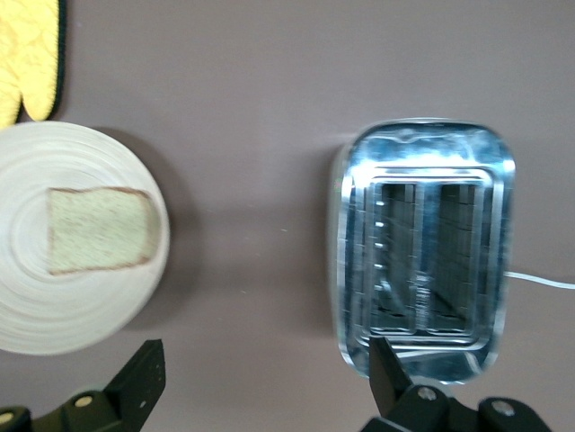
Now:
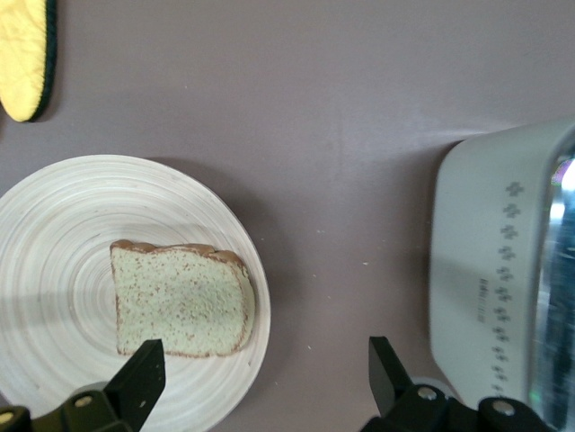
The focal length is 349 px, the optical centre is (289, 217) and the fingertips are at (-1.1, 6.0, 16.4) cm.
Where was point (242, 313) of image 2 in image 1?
[147, 229]
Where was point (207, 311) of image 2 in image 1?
[121, 232]
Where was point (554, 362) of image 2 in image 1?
[346, 272]
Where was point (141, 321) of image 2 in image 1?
[69, 246]
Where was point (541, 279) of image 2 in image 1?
[339, 222]
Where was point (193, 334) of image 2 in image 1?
[110, 251]
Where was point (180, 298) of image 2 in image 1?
[100, 224]
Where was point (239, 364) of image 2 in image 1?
[144, 273]
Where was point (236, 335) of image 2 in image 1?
[142, 246]
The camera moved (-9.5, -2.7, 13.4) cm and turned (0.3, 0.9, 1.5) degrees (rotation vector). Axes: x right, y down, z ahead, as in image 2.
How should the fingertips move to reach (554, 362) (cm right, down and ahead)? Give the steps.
Match in image 1: (346, 272)
Lens distortion: small
Without the rotation = (346, 272) rotated by (-0.3, -0.9, -1.5) degrees = (342, 272)
Parallax in x = 342 - 554 = -212 px
Pixels from centre = 342 - 289 = 53 px
Depth = (focal length * move right - pixels from centre * move ahead) / parallax = (349 * (-9.5) - 53 * 13.4) / (-212) = (-3315.5 - 710.2) / (-212) = -4025.7 / (-212) = 19.0 cm
Right of the camera ~ 14.6 cm
Down from the camera ~ 8.0 cm
From the fingertips = (right, down, depth) - fingertips = (14.6, 8.0, 19.0) - (-1.1, 6.0, 16.4) = (15.7, 2.0, 2.6) cm
If I closed now, would that point be between the fingertips? no
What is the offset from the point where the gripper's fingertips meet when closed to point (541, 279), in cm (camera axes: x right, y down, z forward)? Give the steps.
Match in image 1: (339, 222)
Lens distortion: small
Without the rotation = (339, 222) rotated by (-0.3, -0.9, -1.5) degrees = (334, 223)
Parallax in x = 334 - 541 = -207 px
Pixels from centre = 334 - 289 = 45 px
Depth = (focal length * move right - pixels from centre * move ahead) / parallax = (349 * (-9.5) - 45 * 13.4) / (-207) = (-3315.5 - 603) / (-207) = -3918.5 / (-207) = 18.9 cm
Right of the camera ~ 13.8 cm
Down from the camera ~ 3.4 cm
From the fingertips = (right, down, depth) - fingertips = (13.8, 3.4, 18.9) - (-1.1, 6.0, 16.4) = (14.9, -2.6, 2.5) cm
If I closed now, would that point be between the fingertips? no
